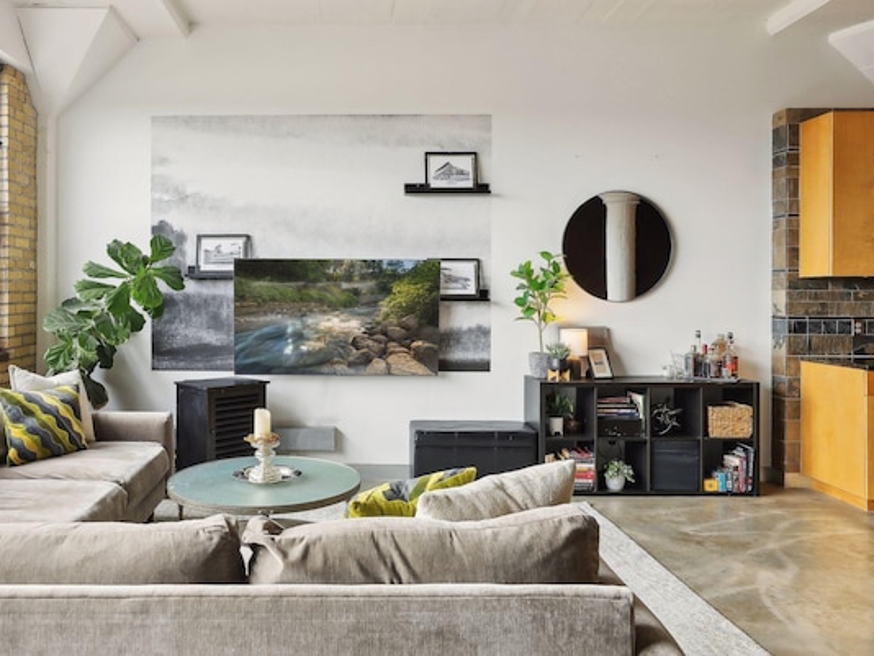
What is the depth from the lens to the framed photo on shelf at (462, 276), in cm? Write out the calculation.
Edge pixels: (439, 278), (480, 278)
Real span across the view ≈ 28.5 cm
Span in pixels = 480 − 439 = 41 px
Focal length ≈ 680 px
Depth = focal length × real span ÷ span in pixels = 680 × 28.5 ÷ 41 = 472.7 cm
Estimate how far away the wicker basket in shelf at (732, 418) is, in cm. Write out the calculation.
Edge pixels: (707, 420), (753, 420)
Real span across the view ≈ 30.6 cm
Span in pixels = 753 − 707 = 46 px
Depth = focal length × real span ÷ span in pixels = 680 × 30.6 ÷ 46 = 452.3 cm
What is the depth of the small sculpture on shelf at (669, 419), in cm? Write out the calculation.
Edge pixels: (666, 402), (666, 435)
Real span across the view ≈ 22.0 cm
Span in pixels = 435 − 402 = 33 px
Depth = focal length × real span ÷ span in pixels = 680 × 22.0 ÷ 33 = 453.3 cm
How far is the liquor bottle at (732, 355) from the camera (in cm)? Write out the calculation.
Edge pixels: (731, 331), (731, 378)
Real span across the view ≈ 31.2 cm
Span in pixels = 378 − 331 = 47 px
Depth = focal length × real span ÷ span in pixels = 680 × 31.2 ÷ 47 = 451.4 cm
